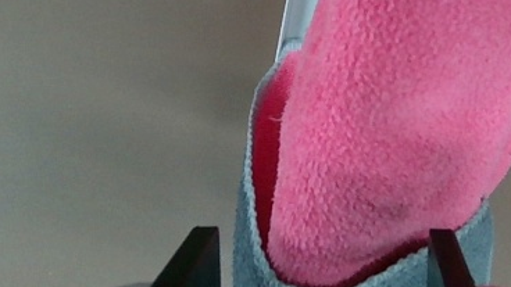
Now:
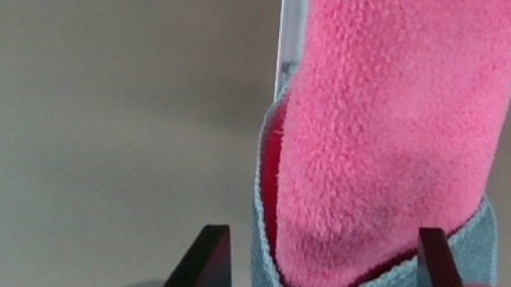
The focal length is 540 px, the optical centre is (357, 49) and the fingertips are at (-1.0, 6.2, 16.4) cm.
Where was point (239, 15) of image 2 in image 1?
out of view
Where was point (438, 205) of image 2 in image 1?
[451, 202]
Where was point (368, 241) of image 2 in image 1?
[377, 232]
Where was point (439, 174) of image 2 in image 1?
[459, 170]
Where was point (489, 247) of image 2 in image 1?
[488, 247]
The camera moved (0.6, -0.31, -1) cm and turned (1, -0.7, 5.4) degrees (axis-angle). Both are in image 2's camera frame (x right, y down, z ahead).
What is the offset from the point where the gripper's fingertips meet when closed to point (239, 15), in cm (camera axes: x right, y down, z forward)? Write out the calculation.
Match in image 1: out of view, so can't triangulate
Depth ≈ 26.9 cm
Right of the camera = (x - centre x) · depth / focal length = (239 - 357) · 26.9 / 540 = -5.9 cm
Down from the camera = (y - centre y) · depth / focal length = (15 - 49) · 26.9 / 540 = -1.7 cm
From the fingertips = (right, down, depth) - fingertips = (-5.9, -1.7, 26.9) - (-1.0, 6.2, 16.4) = (-4.9, -7.9, 10.5) cm
Would the fingertips close on that exact spot? no
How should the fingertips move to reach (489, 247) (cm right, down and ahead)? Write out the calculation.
Match in image 1: (488, 247)
Lens distortion: small
With the camera's turn undone = (488, 247) rotated by (-1, 0.7, -5.4) degrees = (515, 245)
Parallax in x = 515 - 489 = 26 px
Pixels from centre = 515 - 357 = 158 px
Depth = (focal length · move right - pixels from centre · move ahead) / parallax = (540 · 0.6 - 158 · (-1)) / 26 = (324 - (-158)) / 26 = 482 / 26 = 18.5 cm
Right of the camera = (x - centre x) · depth / focal length = (489 - 357) · 18.5 / 540 = 4.5 cm
Down from the camera = (y - centre y) · depth / focal length = (247 - 49) · 18.5 / 540 = 6.8 cm
From the fingertips = (right, down, depth) - fingertips = (4.5, 6.8, 18.5) - (-1.0, 6.2, 16.4) = (5.5, 0.6, 2.1) cm
Would the fingertips close on that exact spot? no
